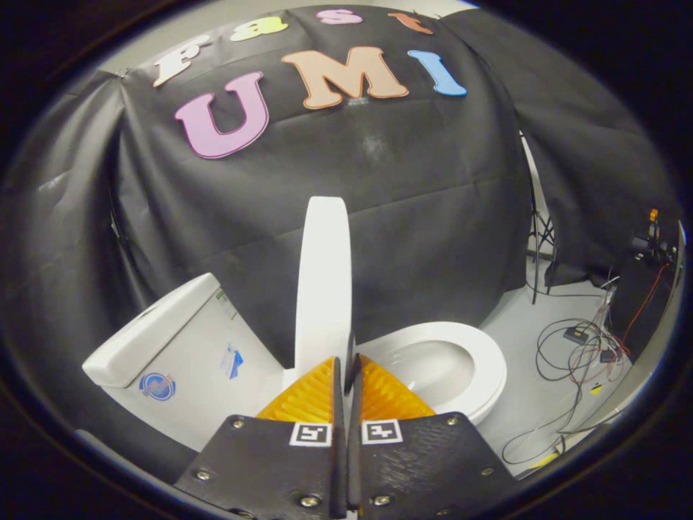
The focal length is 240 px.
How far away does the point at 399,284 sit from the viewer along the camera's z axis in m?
0.78

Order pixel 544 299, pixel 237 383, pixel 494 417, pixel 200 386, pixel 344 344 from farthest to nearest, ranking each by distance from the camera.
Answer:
pixel 544 299, pixel 494 417, pixel 237 383, pixel 200 386, pixel 344 344

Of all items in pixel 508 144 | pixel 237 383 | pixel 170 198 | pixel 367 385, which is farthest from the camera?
pixel 508 144

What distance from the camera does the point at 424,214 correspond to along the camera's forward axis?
72.0 centimetres

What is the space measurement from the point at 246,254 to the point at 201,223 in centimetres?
18.7

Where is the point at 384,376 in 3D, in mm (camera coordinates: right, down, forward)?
(20, 70, 109)

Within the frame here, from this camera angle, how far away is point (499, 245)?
0.79 metres

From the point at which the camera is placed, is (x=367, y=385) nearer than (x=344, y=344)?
Yes

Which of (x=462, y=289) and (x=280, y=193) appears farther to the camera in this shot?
(x=462, y=289)

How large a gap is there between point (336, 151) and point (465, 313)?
836 millimetres

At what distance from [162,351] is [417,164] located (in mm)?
804

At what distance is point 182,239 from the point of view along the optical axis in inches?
24.23

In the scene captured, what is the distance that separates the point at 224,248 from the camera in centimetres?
66.8

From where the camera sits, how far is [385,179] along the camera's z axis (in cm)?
67.9

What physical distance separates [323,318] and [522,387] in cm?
81.8

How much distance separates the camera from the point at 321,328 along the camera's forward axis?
5.18 inches

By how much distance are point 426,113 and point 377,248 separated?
0.56 m

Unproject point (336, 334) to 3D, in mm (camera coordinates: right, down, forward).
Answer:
(-6, 49, 131)

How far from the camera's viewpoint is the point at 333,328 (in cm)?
13.1

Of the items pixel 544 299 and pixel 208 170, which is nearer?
pixel 208 170

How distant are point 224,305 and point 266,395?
225 mm

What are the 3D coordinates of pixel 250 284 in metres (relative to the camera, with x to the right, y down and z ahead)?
(-0.308, 0.090, 0.715)

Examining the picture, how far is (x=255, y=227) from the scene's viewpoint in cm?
66.6
